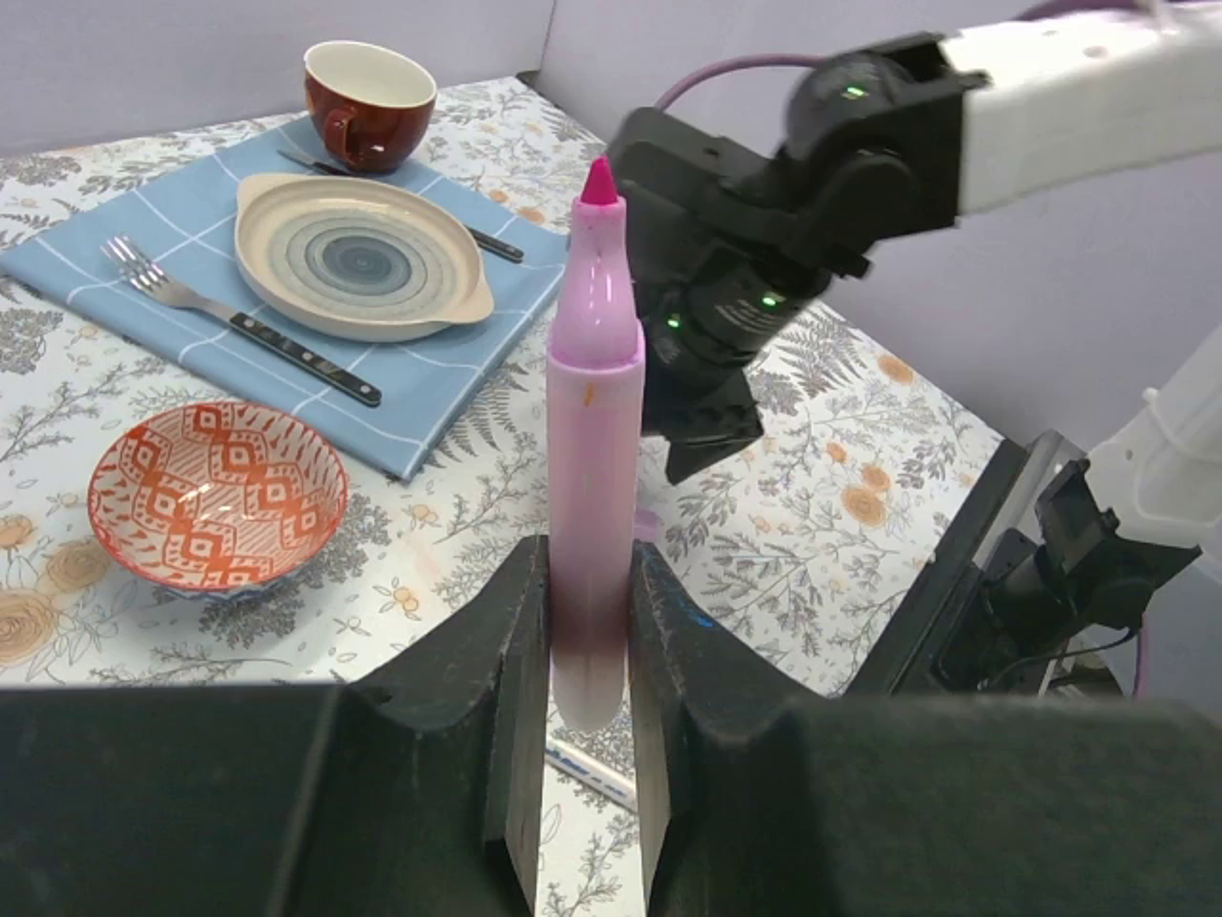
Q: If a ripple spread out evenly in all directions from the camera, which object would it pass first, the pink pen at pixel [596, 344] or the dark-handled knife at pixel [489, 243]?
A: the pink pen
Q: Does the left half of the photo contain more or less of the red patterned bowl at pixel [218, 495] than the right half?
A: more
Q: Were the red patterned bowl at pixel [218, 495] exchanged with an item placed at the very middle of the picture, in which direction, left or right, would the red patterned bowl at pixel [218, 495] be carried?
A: right
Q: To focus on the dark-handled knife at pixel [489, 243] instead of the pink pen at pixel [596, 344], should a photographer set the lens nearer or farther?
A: farther
